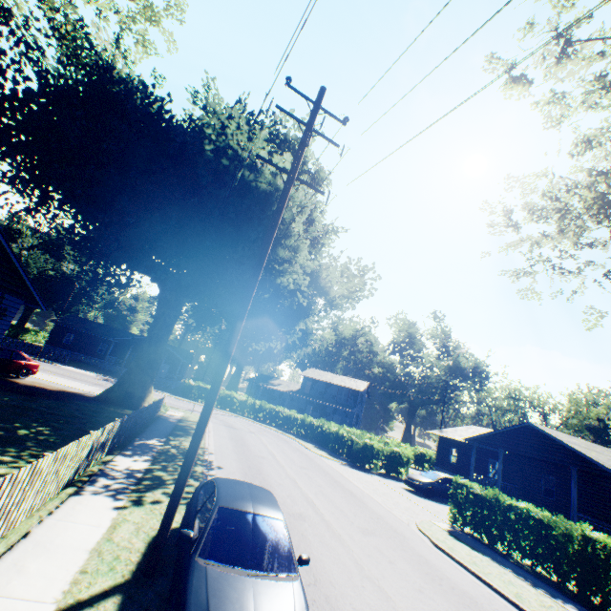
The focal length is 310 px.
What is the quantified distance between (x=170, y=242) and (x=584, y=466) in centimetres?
2830

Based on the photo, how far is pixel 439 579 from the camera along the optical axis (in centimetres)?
877

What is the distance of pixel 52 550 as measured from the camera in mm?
5250

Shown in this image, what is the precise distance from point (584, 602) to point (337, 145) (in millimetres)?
16809

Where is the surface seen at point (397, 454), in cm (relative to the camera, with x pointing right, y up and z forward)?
(788, -1278, 2612)

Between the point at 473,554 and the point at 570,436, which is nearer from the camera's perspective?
the point at 473,554

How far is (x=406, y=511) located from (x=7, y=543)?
15465 mm

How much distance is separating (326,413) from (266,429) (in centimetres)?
2108

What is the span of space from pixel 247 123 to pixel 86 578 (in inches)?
664

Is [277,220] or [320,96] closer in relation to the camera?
[277,220]

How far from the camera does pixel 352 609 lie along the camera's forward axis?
6.23m

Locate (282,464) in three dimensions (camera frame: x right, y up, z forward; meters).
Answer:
(-1.34, -9.14, 17.56)

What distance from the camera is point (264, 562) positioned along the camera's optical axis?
471 cm

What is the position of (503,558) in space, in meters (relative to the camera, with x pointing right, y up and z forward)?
(7.82, -10.01, 12.06)

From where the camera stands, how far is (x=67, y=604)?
4.27m

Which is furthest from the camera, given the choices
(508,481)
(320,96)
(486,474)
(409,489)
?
(486,474)

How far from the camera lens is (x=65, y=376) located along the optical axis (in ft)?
87.1

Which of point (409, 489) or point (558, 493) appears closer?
point (409, 489)

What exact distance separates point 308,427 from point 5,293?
91.3 feet

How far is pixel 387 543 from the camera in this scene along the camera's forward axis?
10328mm

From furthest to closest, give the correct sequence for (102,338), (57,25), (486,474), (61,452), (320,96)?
(102,338) > (486,474) > (57,25) > (320,96) > (61,452)

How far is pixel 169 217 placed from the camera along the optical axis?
1791 centimetres

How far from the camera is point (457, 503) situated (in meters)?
15.2
